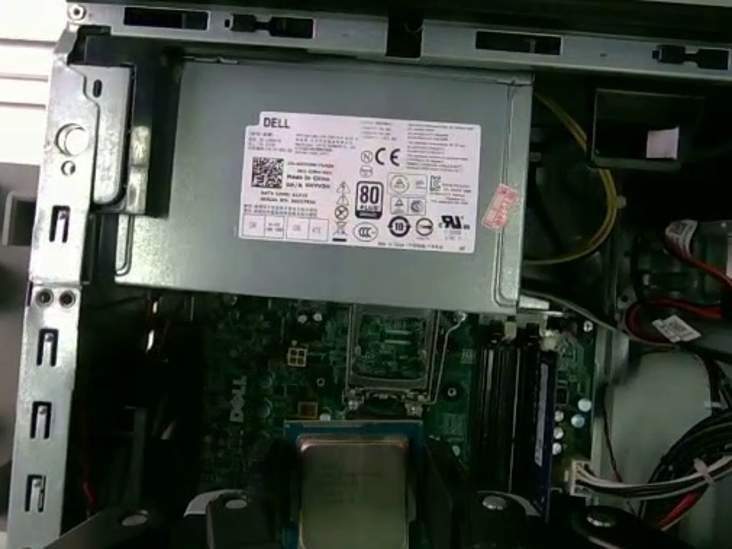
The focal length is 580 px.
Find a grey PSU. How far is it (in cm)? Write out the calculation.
Location: (337, 183)
Edge pixels: (173, 169), (494, 192)
Apparent span = √((494 - 173)² + (192 - 169)²) = 322 px
Actual span ≈ 10.6 cm
Distance = focal length · actual span / apparent span = 580 · 10.6 / 322 = 19.1 cm
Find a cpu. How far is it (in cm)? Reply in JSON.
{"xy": [354, 494], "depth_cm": 15.0}
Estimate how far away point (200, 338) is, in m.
0.303
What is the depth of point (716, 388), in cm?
28.5
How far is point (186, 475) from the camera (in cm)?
26.8
